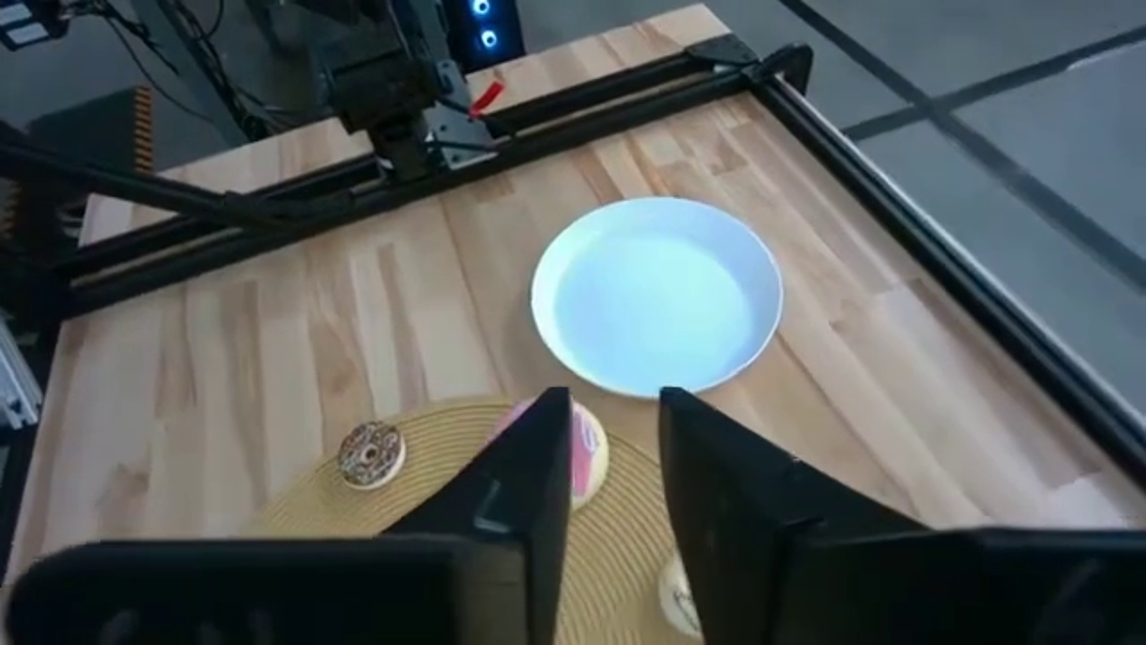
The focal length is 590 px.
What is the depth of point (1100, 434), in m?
0.373
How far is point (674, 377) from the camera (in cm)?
43.5
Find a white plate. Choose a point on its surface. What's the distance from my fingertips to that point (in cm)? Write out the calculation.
Where the fingertips would meet: at (627, 420), depth ≈ 10.9 cm
White plate: at (658, 287), depth ≈ 48.6 cm
Ahead = object depth − fingertip depth = 48.6 − 10.9 = 37.7 cm
Right of the fingertips ≈ 6.2 cm
Down from the fingertips ≈ -4.6 cm
Total distance = √(ahead² + right² + down²) = √(37.7² + 6.2² + (-4.6)²) = 38.5 cm
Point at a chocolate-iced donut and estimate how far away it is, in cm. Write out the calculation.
Position in the image: (371, 454)
Edges: (341, 470), (402, 440)
Size in pixels = √((402 − 341)² + (470 − 440)²) = 68 px
Physical size ≈ 4.6 cm
Depth = focal length × physical size ÷ size in pixels = 590 × 4.6 ÷ 68 = 39.9 cm
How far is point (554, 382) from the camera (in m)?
0.449
